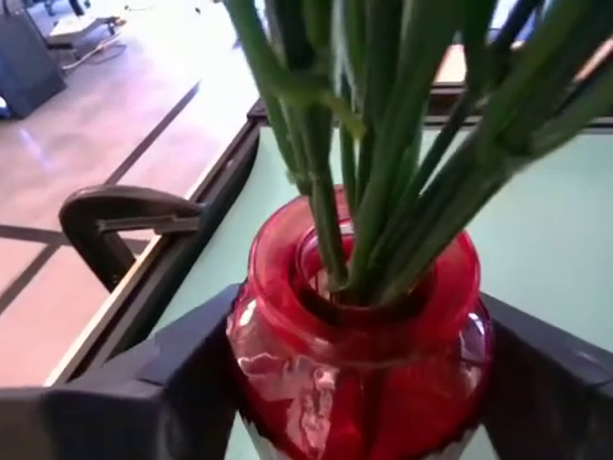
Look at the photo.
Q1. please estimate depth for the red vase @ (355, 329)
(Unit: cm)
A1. The red vase @ (355, 329) sits about 7.0 cm away.

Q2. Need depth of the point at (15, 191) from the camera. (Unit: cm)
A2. Depth: 207.4 cm.

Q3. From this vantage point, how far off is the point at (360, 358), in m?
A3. About 0.068 m.

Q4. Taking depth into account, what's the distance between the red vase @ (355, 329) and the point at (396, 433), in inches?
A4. I get 0.8 in.

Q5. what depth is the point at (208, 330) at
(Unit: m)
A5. The depth is 0.078 m.

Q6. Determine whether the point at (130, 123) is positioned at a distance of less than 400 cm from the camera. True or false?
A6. true

